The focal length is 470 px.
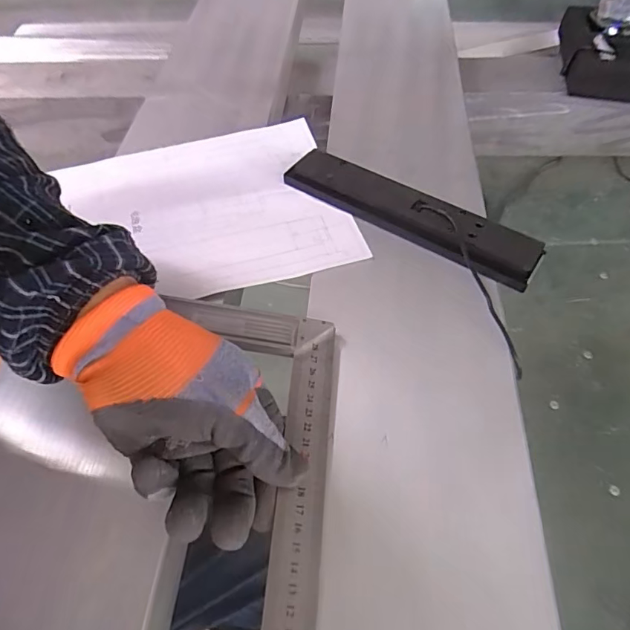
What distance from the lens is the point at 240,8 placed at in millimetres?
917

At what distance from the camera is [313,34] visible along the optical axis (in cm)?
178.3

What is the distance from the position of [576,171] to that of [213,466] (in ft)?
4.472

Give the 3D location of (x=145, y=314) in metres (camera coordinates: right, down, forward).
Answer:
(-0.089, 0.000, 0.244)

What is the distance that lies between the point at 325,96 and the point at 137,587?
23.22 inches

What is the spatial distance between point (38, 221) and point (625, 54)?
71.3cm

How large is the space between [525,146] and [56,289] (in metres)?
0.680

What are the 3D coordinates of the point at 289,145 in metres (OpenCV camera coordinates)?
(-0.026, -0.173, 0.474)

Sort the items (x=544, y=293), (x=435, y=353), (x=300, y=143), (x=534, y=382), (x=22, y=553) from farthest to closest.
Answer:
1. (x=544, y=293)
2. (x=534, y=382)
3. (x=300, y=143)
4. (x=435, y=353)
5. (x=22, y=553)

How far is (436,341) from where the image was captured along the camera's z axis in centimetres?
35.3

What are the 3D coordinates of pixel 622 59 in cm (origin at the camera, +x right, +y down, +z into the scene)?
(39.0, -32.4, 59.0)

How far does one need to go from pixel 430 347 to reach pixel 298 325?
0.336 feet

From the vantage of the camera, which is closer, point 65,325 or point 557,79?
point 65,325

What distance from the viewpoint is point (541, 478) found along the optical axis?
2.770 ft

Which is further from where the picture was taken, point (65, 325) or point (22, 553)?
point (22, 553)

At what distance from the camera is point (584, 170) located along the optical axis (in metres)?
1.279

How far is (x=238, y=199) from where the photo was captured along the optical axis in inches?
17.10

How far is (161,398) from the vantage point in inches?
9.03

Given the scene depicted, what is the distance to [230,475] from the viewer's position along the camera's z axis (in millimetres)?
270

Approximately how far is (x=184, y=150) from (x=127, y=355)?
31.1 cm

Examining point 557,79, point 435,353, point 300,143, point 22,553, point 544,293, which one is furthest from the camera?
point 544,293

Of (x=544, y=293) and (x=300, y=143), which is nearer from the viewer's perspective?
(x=300, y=143)

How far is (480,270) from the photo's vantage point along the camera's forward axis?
0.374 meters
